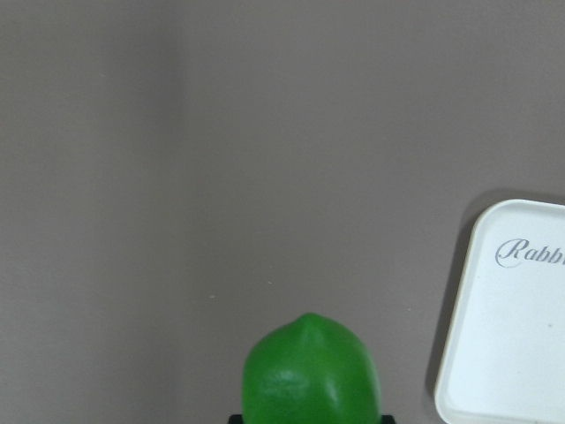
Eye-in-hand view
Looking through the camera, pixel column 270, row 392 is about 5 inches away.
The Euclidean distance from pixel column 270, row 392 to pixel column 50, row 203 measures 12 inches.
Pixel column 411, row 74 is at a depth of 13 inches.
In camera coordinates, pixel column 229, row 338 has a depth of 15 inches.
